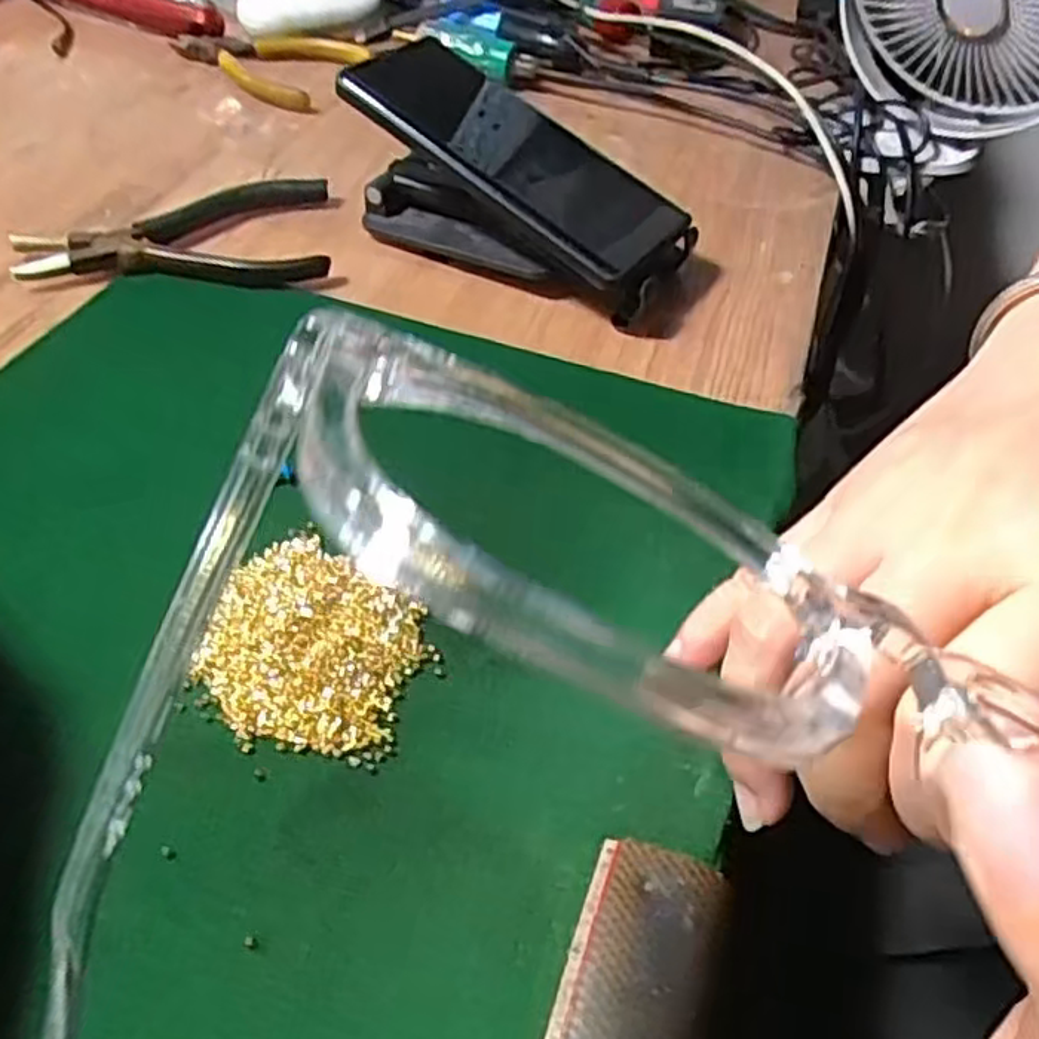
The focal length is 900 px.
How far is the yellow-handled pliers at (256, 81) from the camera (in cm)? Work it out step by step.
Opposite edges: (179, 54), (371, 54)
Actual size parallel to the image plane ≈ 12.2 cm
Size in the image = 371 − 179 = 192 px
Distance from the camera = focal length × actual size ÷ size in the image = 900 × 12.2 ÷ 192 = 57.2 cm
